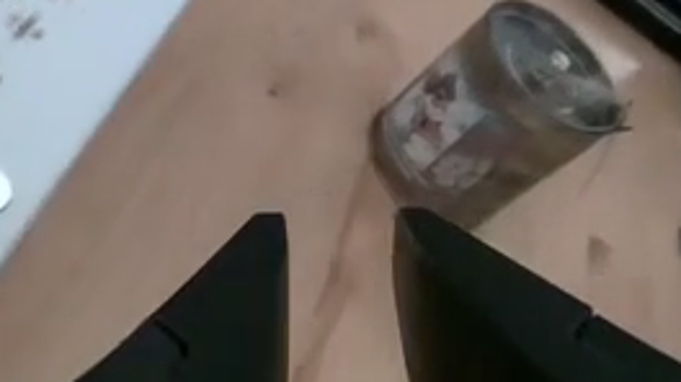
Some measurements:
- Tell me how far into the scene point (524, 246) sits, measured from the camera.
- 44.6 cm
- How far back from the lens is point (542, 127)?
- 35.5 cm
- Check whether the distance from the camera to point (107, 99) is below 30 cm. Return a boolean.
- true
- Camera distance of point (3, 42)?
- 15.3 cm
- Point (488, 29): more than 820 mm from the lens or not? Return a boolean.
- false
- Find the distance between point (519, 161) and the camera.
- 37.0 cm
